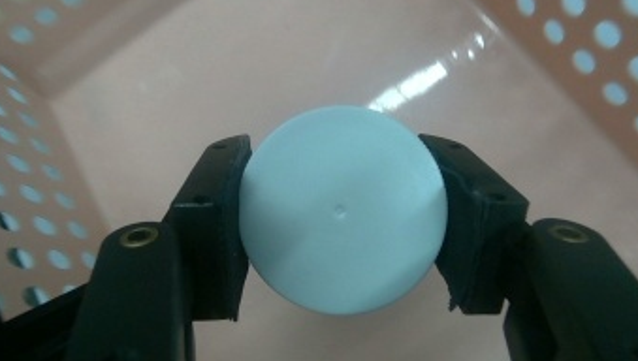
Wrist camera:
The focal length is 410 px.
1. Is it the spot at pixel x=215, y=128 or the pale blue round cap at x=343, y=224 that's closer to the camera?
the pale blue round cap at x=343, y=224
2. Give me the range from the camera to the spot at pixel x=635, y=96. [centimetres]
13.4 cm
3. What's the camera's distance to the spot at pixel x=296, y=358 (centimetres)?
15.8 cm
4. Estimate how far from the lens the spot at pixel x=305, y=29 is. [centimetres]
19.1 cm
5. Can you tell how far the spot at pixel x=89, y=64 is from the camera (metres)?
0.207 m
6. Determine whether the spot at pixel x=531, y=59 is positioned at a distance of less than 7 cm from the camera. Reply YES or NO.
NO
